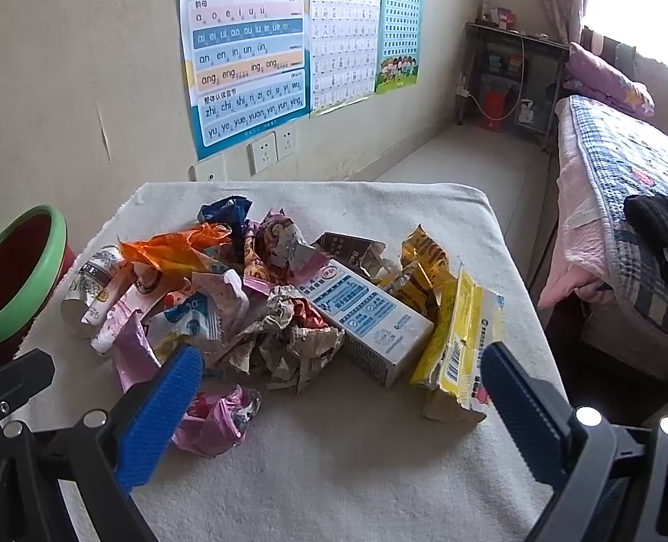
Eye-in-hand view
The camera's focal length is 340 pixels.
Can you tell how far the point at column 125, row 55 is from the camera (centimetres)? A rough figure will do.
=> It's roughly 43 cm from the lens.
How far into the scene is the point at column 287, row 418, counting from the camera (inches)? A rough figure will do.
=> Depth: 9 in.
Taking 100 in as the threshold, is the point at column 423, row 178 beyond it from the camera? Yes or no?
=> no
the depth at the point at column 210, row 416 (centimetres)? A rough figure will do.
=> Roughly 20 cm.
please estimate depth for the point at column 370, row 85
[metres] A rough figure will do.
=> Around 1.11 m.
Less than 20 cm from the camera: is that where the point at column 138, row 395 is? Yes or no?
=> yes
